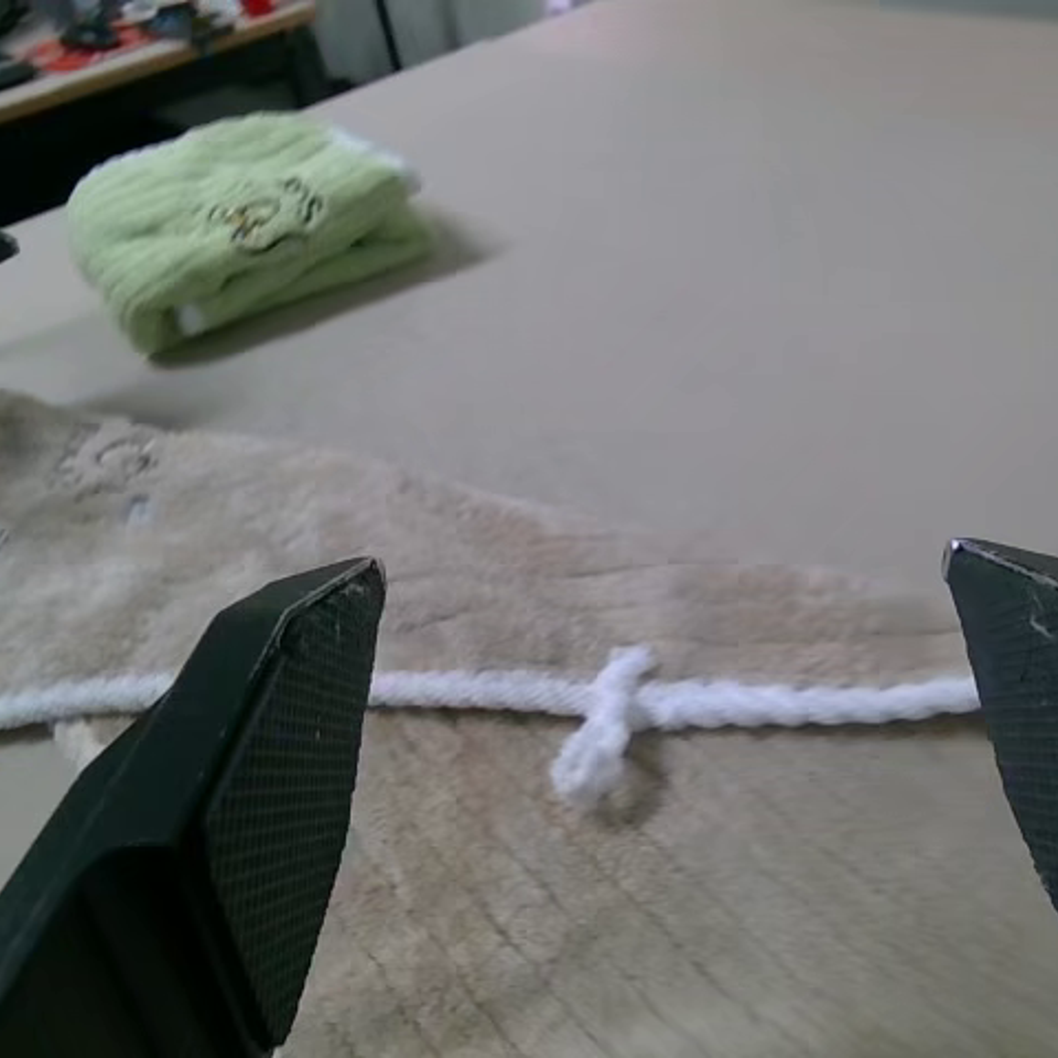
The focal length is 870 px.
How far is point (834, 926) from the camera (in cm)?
17.1
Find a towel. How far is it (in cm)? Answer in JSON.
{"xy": [217, 225], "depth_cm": 40.5}
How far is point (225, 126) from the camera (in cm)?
46.5
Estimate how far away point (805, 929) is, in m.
0.171
